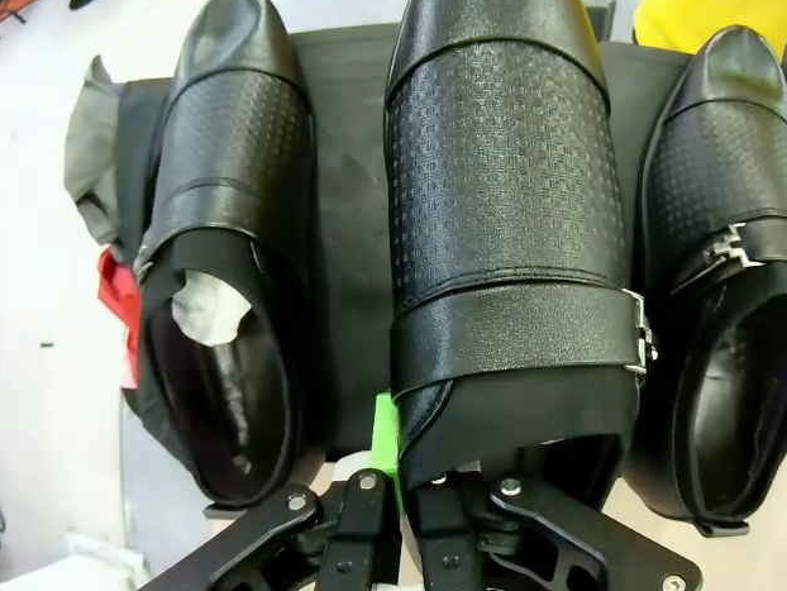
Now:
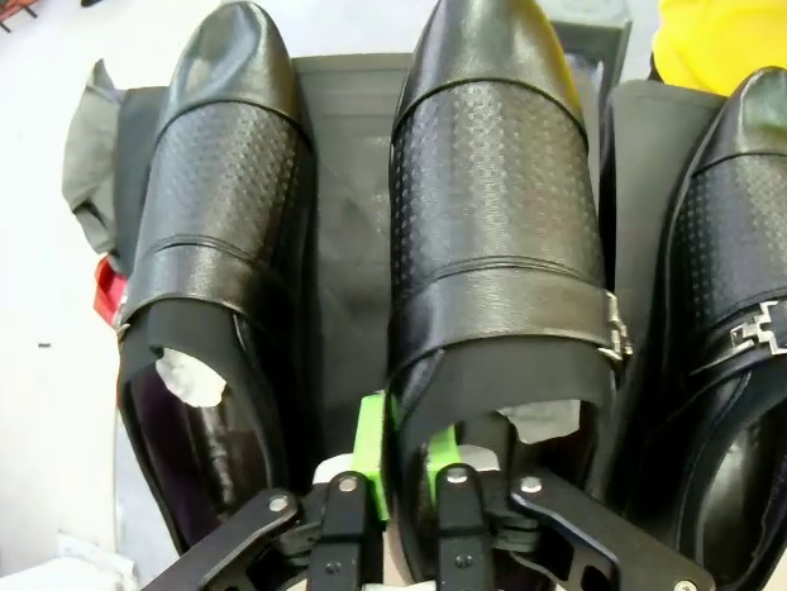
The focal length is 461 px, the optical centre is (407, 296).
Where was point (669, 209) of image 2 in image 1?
[644, 154]
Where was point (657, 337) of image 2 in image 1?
[639, 271]
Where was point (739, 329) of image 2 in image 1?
[711, 249]
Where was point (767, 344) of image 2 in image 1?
[738, 259]
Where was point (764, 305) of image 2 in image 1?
[733, 227]
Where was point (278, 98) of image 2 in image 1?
[280, 65]
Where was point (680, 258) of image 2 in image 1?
[654, 195]
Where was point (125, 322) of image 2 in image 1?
[148, 260]
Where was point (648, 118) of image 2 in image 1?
[619, 73]
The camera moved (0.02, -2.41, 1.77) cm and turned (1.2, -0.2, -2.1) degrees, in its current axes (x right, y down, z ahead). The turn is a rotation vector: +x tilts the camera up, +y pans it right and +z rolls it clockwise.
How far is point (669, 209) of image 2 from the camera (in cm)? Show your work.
In image 1: (644, 154)
Lens distortion: too large to triangulate
Estimated depth ≈ 20.2 cm
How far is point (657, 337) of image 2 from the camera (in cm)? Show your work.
In image 1: (639, 271)
Lens distortion: too large to triangulate
Estimated depth ≈ 20.3 cm
